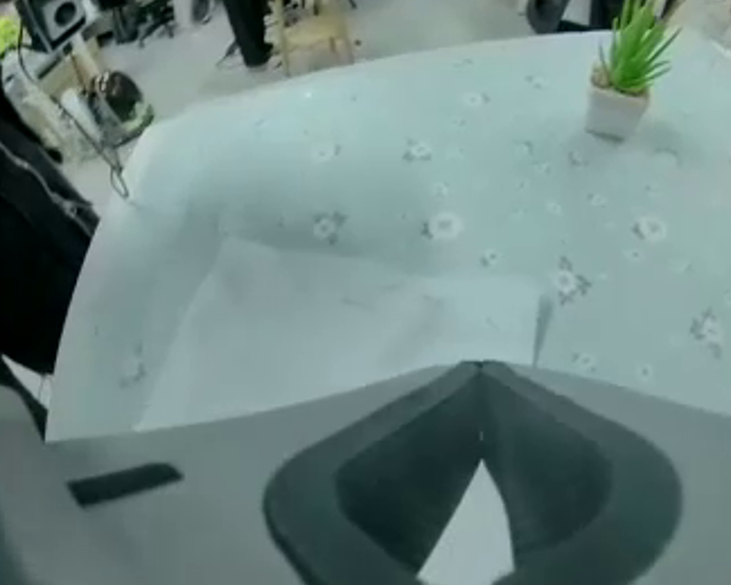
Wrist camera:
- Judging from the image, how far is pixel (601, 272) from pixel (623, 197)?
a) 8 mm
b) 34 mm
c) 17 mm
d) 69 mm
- d
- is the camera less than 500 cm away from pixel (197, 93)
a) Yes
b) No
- a
